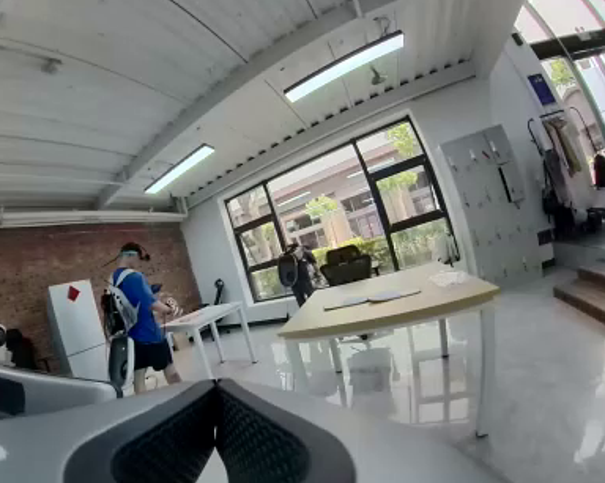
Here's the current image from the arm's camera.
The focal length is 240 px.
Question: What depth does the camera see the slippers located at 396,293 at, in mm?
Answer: 1252

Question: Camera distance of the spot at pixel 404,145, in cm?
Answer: 360.7

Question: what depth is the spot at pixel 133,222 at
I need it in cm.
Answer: 341.6

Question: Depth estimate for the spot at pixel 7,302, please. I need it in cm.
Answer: 124.2

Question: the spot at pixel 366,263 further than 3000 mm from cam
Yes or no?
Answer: No.

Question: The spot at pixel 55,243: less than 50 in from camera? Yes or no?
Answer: No.

